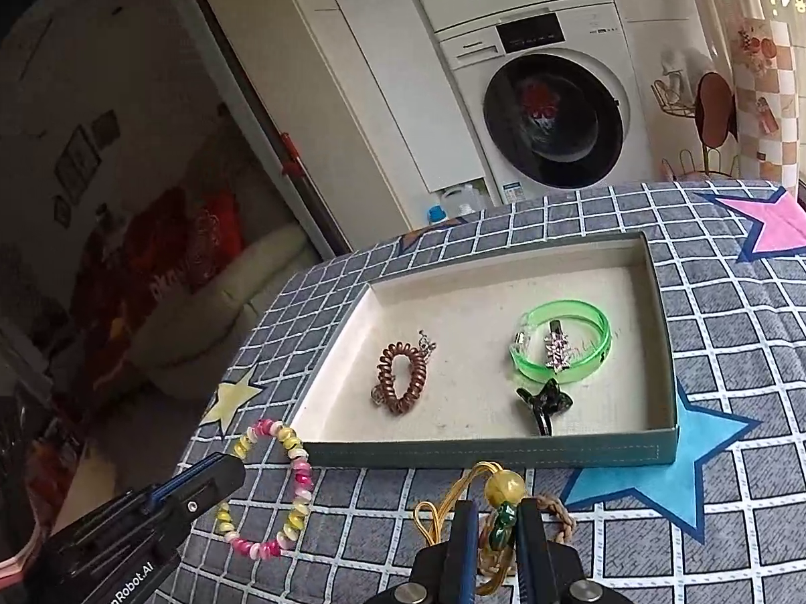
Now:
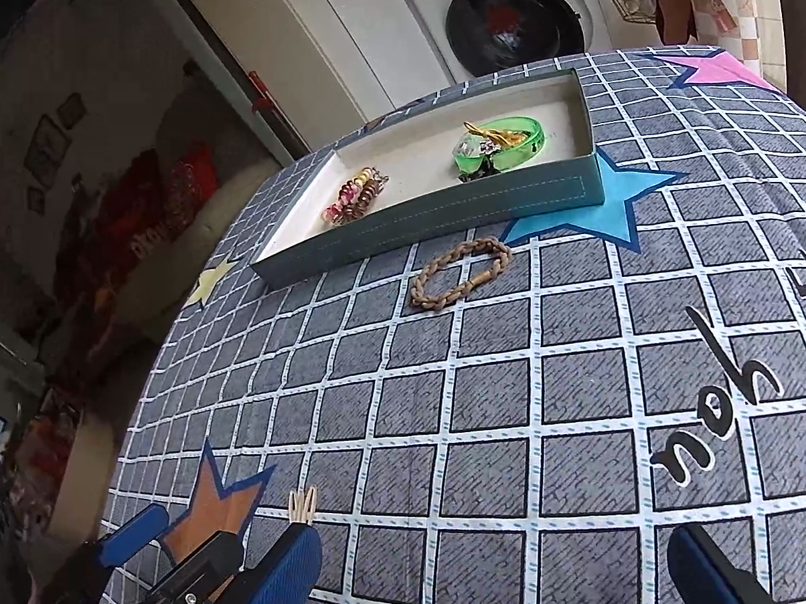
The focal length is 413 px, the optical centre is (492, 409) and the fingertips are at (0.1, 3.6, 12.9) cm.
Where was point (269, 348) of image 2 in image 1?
[306, 546]
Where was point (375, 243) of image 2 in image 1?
[424, 462]
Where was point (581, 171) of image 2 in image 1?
[660, 442]
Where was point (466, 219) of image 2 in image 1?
[527, 461]
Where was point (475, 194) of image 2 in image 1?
[543, 447]
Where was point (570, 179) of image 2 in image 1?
[647, 447]
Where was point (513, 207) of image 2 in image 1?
[579, 460]
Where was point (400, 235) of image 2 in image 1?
[453, 461]
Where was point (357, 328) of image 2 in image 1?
[406, 568]
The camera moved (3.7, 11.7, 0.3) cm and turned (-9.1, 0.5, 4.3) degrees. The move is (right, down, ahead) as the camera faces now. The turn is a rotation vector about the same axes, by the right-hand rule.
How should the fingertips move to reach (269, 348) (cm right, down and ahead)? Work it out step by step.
In image 1: (306, 546)
Lens distortion: too large to triangulate
Estimated depth ≈ 28.5 cm
Right of the camera ≈ -17.4 cm
Down from the camera ≈ -4.8 cm
From the fingertips = (right, down, depth) - fingertips = (-17.4, -4.8, 28.5) - (0.1, 3.6, 12.9) = (-17.5, -8.4, 15.6) cm
Between the fingers? no
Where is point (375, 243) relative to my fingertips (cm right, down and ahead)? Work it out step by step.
In image 1: (424, 462)
Lens distortion: too large to triangulate
Estimated depth ≈ 27.6 cm
Right of the camera ≈ -8.6 cm
Down from the camera ≈ -12.2 cm
From the fingertips = (right, down, depth) - fingertips = (-8.6, -12.2, 27.6) - (0.1, 3.6, 12.9) = (-8.7, -15.8, 14.7) cm
Between the fingers? no
